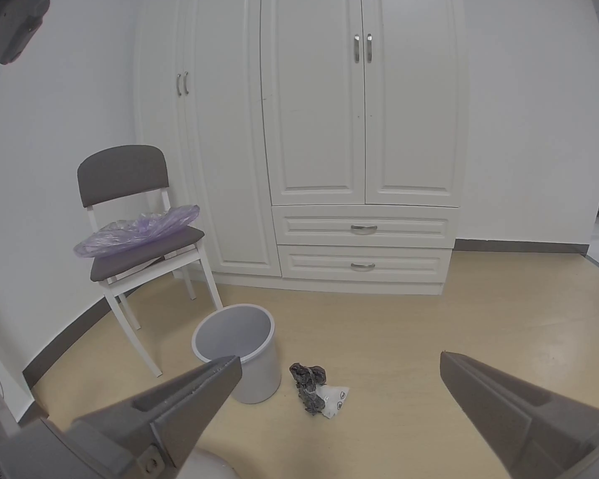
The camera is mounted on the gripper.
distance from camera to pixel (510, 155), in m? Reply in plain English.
I'd say 0.950 m.

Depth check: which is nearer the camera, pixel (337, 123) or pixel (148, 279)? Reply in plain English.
The closer one is pixel (148, 279).

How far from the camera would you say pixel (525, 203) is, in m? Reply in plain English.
1.004 m from the camera.

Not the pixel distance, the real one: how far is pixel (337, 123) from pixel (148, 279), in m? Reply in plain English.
Roughly 0.837 m in a straight line.

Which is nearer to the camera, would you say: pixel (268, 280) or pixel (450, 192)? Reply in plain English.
Should be pixel (450, 192).

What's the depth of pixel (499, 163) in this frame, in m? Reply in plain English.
Looks like 1.000 m.

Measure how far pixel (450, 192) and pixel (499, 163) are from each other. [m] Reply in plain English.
Estimated: 0.812 m.

